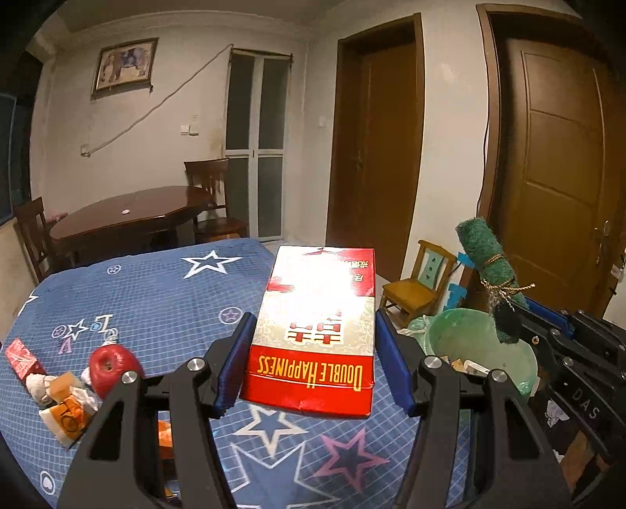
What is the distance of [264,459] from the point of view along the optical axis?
160 millimetres

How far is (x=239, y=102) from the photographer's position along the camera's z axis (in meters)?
1.92

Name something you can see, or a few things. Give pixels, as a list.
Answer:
- apple (114, 366)

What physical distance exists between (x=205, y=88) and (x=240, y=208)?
1.32m

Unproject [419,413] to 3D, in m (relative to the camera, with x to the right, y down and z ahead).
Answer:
(0.033, 0.049, 0.061)

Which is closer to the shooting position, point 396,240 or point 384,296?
point 384,296

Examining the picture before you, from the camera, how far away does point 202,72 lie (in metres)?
1.53

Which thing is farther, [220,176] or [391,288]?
[220,176]

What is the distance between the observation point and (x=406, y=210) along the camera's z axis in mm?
1716

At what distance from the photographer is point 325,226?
236.0cm

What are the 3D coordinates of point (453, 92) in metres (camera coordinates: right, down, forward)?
(0.824, -1.008, 1.010)

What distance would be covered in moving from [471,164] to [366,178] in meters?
1.09

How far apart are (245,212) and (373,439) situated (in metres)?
2.52

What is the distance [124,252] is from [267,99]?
2.06 metres

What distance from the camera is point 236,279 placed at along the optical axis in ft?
1.50

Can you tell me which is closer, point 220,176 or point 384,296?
point 384,296

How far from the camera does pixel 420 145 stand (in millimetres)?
1323

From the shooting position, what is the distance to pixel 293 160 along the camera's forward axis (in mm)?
2469
